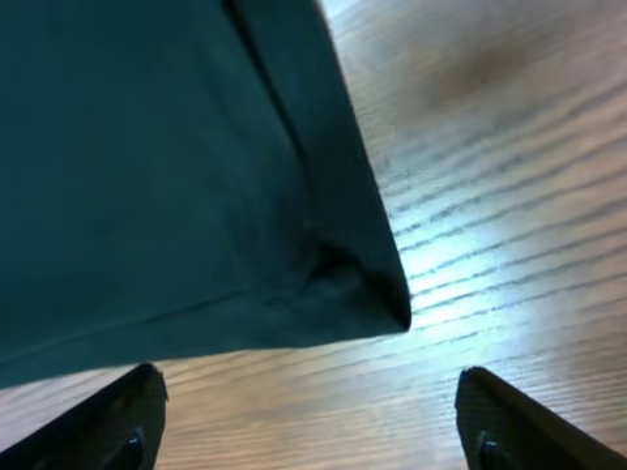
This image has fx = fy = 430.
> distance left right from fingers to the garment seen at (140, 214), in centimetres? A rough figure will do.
7 cm to the left.
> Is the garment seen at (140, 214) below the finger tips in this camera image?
No.
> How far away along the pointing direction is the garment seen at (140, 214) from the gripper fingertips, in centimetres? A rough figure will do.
Roughly 10 cm ahead of the tips.
